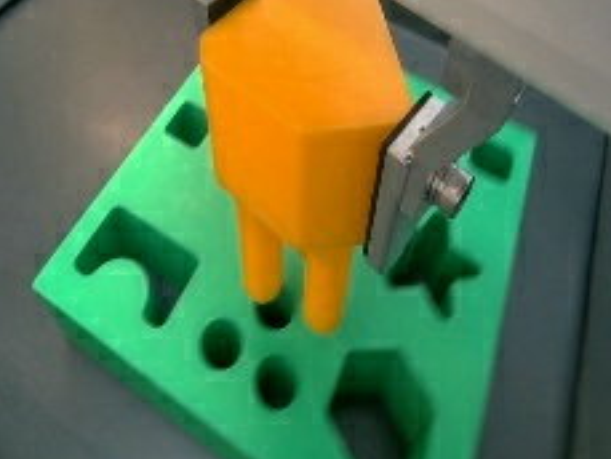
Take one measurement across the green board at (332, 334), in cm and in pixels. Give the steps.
Physical size ≈ 24.2 cm
Endpoints: (39, 280), (492, 365)
Size in the image = √((492 - 39)² + (365 - 280)²) = 461 px
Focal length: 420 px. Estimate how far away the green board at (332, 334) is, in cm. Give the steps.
Depth = focal length · physical size / size in the image = 420 · 24.2 / 461 = 22.0 cm
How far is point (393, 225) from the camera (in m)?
0.119
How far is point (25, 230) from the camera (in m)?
0.297
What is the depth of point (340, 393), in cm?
24.4
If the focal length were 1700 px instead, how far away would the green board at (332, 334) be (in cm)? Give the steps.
Depth = focal length · physical size / size in the image = 1700 · 24.2 / 461 = 89.2 cm
